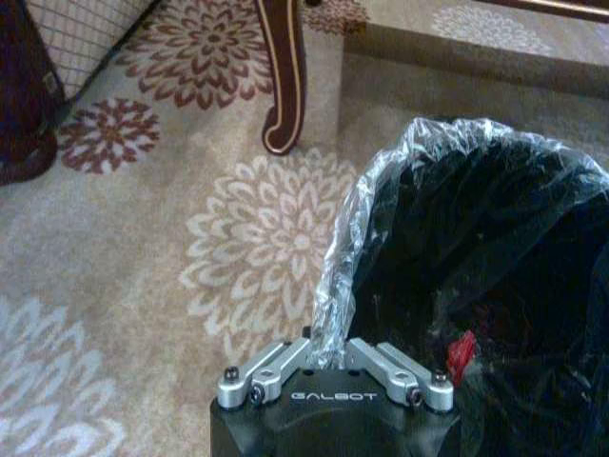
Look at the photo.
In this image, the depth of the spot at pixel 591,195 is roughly one hundred eighty-nine millimetres.
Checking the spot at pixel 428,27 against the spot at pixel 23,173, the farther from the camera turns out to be the spot at pixel 428,27.
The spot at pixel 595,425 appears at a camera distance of two hundred five millimetres.
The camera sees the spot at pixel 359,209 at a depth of one hundred seventy-nine millimetres.
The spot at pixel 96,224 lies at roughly five hundred seventy-seven millimetres from the camera.
